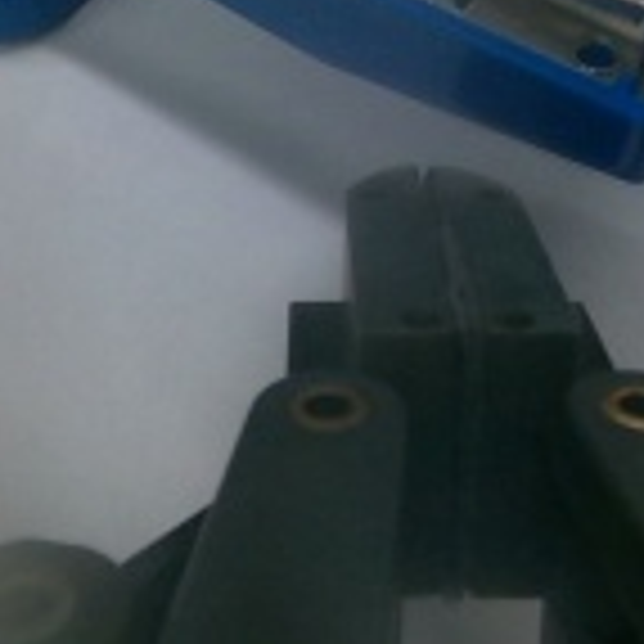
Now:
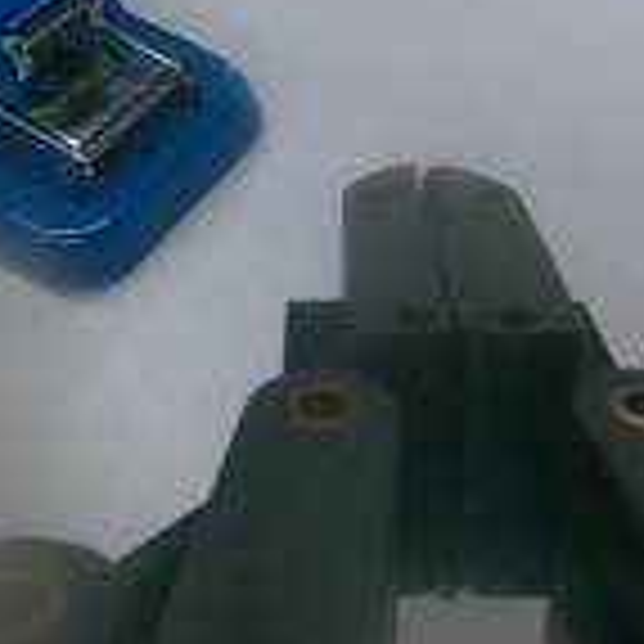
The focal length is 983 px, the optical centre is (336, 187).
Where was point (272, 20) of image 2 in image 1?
out of view
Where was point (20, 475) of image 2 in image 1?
out of view
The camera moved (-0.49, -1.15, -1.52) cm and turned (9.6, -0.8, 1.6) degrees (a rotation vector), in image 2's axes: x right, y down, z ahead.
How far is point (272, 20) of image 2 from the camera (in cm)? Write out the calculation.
Match in image 1: out of view, so can't triangulate
Depth by eye ≈ 19.6 cm
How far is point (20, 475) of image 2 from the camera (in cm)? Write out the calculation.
Match in image 1: out of view, so can't triangulate
Depth by eye ≈ 13.5 cm
